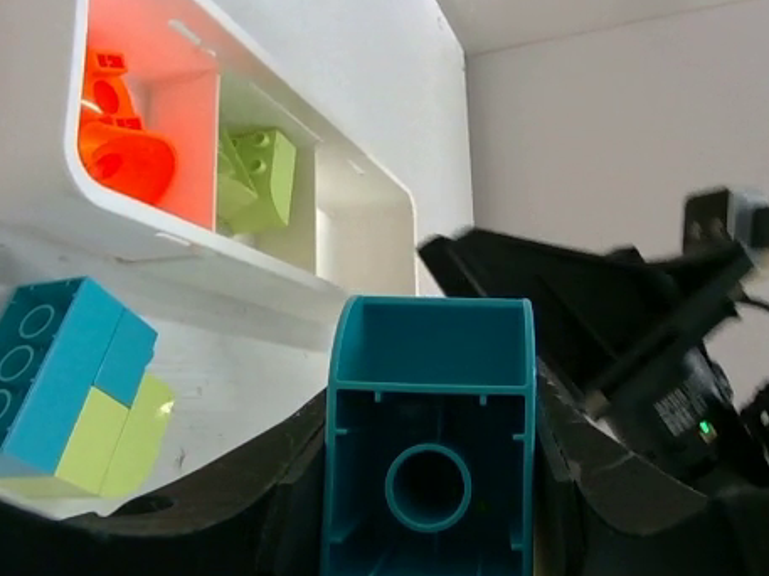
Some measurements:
Looking at the image, the yellow-green block seen at [135, 453] is positioned relative to the teal block seen at [128, 356] in this vertical direction: down.
The vertical direction in the picture that takes the white three-compartment tray seen at [196, 74] to the yellow-green block seen at [135, 453] is down.
To bring the teal block seen at [128, 356] to the horizontal middle of the image, push it to the right.
